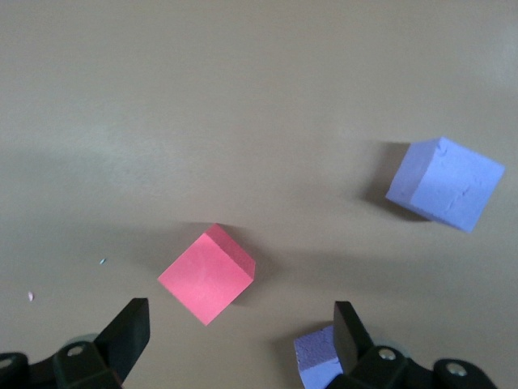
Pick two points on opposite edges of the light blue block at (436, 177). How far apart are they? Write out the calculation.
Actual size ≈ 7.9 cm
Endpoints: (403, 161), (486, 202)
Apparent size = √((486 − 403)² + (202 − 161)²) = 93 px
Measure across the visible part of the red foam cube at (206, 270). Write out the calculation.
Actual size ≈ 5.9 cm
Endpoints: (186, 250), (234, 298)
Apparent size = √((234 − 186)² + (298 − 250)²) = 68 px
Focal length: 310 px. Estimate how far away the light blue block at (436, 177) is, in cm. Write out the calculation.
Distance from the camera = focal length × actual size ÷ apparent size = 310 × 7.9 ÷ 93 = 26.3 cm
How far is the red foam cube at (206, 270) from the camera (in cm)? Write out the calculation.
Distance from the camera = focal length × actual size ÷ apparent size = 310 × 5.9 ÷ 68 = 26.9 cm
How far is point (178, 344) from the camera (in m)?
0.339
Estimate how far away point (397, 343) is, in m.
0.333
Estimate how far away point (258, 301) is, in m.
0.334
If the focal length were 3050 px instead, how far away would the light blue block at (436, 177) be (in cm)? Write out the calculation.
Distance from the camera = focal length × actual size ÷ apparent size = 3050 × 7.9 ÷ 93 = 259.1 cm
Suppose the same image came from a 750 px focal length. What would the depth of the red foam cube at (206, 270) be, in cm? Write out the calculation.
Distance from the camera = focal length × actual size ÷ apparent size = 750 × 5.9 ÷ 68 = 65.1 cm
